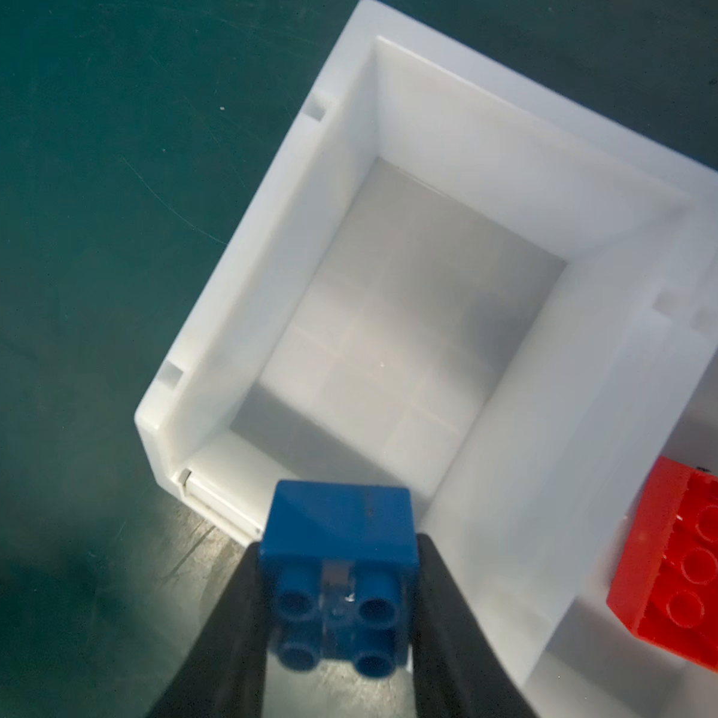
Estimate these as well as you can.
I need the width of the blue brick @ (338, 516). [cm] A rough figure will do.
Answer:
Probably around 3 centimeters.
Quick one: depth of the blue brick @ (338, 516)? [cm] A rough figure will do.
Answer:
Around 8 centimeters.
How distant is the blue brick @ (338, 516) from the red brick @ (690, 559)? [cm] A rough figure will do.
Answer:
Somewhere around 17 centimeters.
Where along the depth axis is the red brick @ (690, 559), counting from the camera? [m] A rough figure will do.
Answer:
It's roughly 0.16 meters from the lens.
